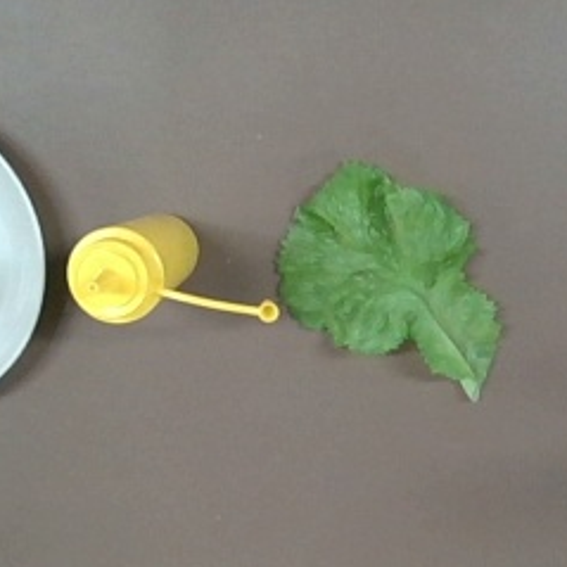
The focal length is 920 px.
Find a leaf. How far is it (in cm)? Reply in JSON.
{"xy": [373, 252], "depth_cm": 57.8}
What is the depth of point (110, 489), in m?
0.62
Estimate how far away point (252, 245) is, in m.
0.59
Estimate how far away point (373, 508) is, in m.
0.63
